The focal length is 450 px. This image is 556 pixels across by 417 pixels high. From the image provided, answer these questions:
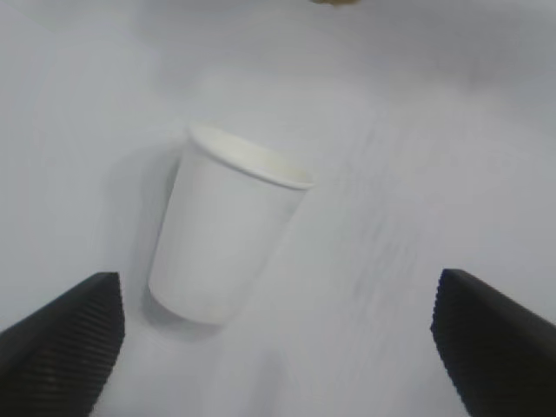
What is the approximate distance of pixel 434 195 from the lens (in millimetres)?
250

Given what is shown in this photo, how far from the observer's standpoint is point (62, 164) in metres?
0.240

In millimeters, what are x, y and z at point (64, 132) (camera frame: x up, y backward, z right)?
(34, -239, -116)

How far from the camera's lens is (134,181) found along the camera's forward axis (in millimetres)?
242

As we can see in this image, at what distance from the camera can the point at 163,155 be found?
24.2 cm

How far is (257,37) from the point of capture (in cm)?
24.0

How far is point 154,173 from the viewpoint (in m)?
0.242

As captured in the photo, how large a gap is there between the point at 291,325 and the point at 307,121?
11.4cm

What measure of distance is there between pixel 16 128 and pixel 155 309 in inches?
4.77

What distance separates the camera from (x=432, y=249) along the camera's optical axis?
252 mm

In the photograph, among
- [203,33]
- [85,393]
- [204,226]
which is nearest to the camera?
[85,393]

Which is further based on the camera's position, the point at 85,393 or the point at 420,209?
the point at 420,209

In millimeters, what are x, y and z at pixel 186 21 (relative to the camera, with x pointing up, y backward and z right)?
(93, -237, -51)

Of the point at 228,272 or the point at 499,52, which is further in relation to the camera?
the point at 499,52

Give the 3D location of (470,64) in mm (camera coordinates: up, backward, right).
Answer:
(72, -247, 102)

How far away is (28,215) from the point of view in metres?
0.241

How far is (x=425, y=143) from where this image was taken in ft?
0.815

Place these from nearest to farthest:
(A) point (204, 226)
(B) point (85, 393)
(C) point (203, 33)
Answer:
(B) point (85, 393) → (A) point (204, 226) → (C) point (203, 33)

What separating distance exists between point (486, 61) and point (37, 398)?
0.828 ft

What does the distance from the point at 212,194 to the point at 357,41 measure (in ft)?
0.399

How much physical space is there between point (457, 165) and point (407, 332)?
98mm

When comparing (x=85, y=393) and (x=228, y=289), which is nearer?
(x=85, y=393)

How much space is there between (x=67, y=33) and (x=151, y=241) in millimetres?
117
